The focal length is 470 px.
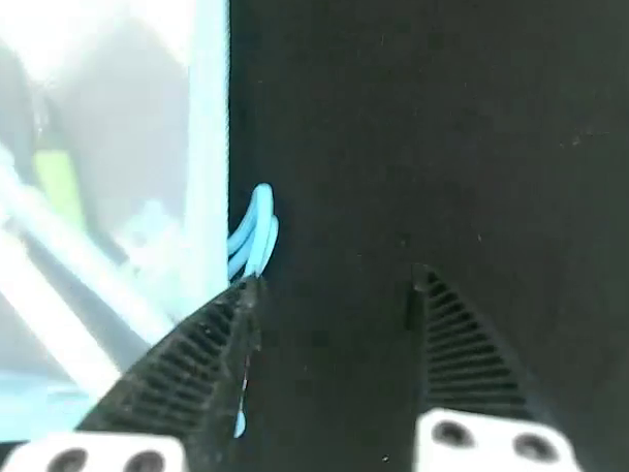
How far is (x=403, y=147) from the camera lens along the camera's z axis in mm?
241

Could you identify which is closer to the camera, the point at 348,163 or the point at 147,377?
the point at 147,377

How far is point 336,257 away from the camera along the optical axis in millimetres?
224

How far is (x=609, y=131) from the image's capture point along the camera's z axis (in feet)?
0.960

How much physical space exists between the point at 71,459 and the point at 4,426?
0.125 m

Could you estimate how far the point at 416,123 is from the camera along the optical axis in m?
0.244

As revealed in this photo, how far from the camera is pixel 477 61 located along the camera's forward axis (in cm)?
25.8

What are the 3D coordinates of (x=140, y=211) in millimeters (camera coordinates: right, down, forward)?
(-72, -10, 192)

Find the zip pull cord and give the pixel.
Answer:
(255, 226)

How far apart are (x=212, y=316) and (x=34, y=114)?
12.6cm

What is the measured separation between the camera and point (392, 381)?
232 millimetres

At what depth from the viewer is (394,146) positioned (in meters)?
0.239

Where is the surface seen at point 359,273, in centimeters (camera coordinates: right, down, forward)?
(2.2, 1.8, 22.9)

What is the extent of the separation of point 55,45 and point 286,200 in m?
0.113

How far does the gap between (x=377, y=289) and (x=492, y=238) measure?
7.5cm

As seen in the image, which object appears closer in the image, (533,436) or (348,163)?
(533,436)

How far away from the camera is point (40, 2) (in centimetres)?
18.2

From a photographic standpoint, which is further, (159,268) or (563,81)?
(563,81)
